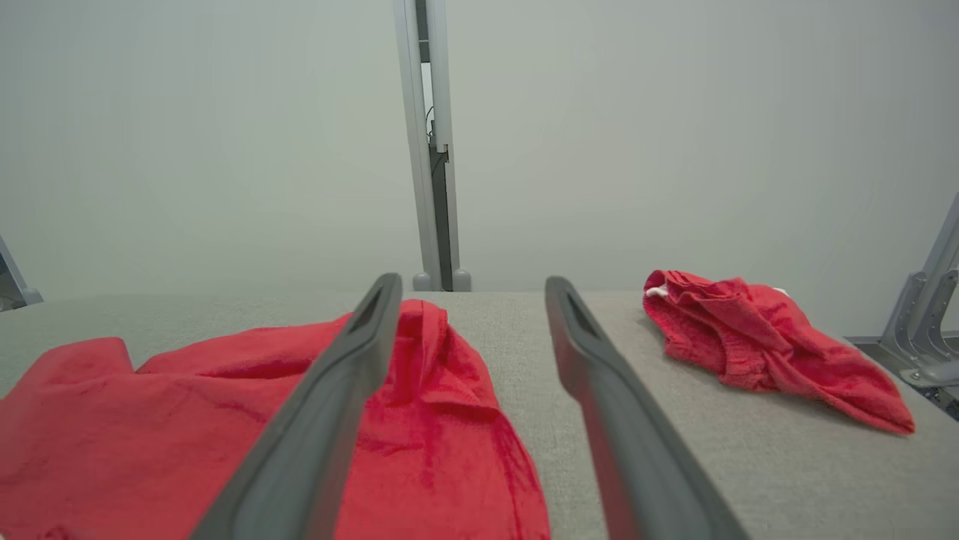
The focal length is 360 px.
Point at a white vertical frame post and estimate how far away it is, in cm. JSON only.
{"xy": [421, 190], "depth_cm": 72.5}
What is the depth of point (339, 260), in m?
0.798
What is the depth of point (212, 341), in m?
0.271
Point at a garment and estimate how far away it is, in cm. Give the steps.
Location: (737, 328)
Opposite edges: (770, 391), (795, 304)
Size in pixels = sqrt((795 - 770)**2 + (391 - 304)**2) = 91 px
Real size ~ 6.8 cm
Distance from the camera = focal length * real size / size in pixels = 360 * 6.8 / 91 = 26.9 cm
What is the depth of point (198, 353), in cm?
25.7
